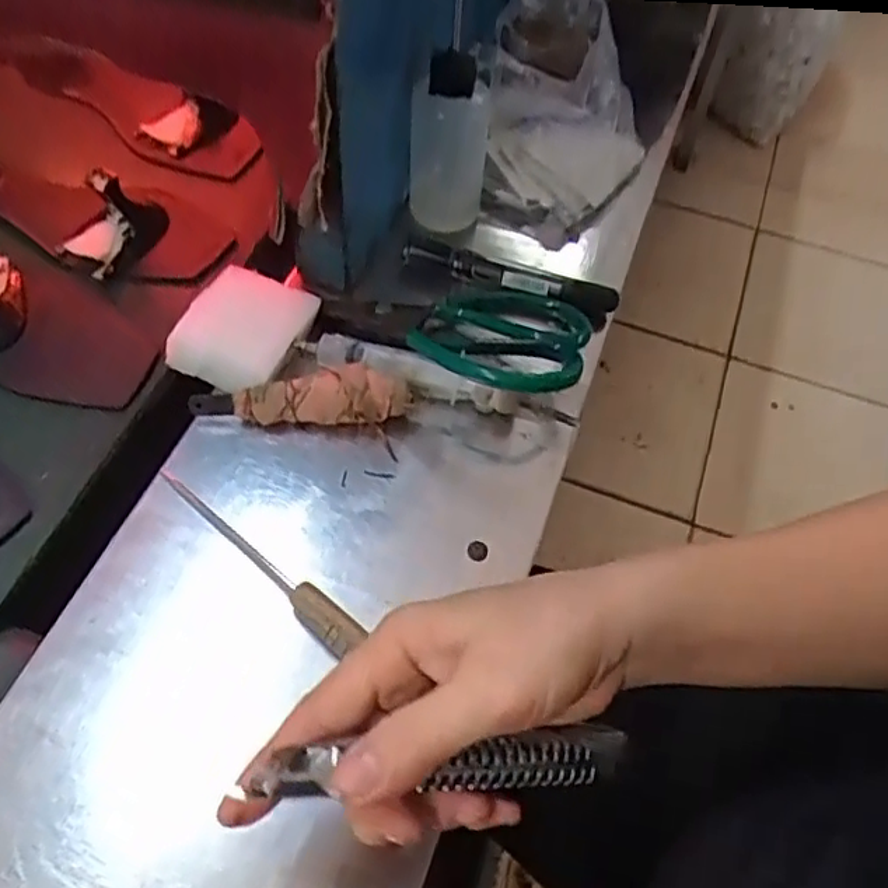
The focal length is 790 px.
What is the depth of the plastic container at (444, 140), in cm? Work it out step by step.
Edges: (452, 48), (445, 234)
Actual size across the line of sight ≈ 13.3 cm
Size in pixels = √((452 − 445)² + (234 − 48)²) = 186 px
Depth = focal length × actual size / size in pixels = 790 × 13.3 / 186 = 56.5 cm
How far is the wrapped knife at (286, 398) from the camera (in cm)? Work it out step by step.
Edges: (188, 402), (412, 394)
Actual size across the line of sight ≈ 12.6 cm
Size in pixels = √((412 − 188)² + (402 − 394)²) = 224 px
Depth = focal length × actual size / size in pixels = 790 × 12.6 / 224 = 44.4 cm
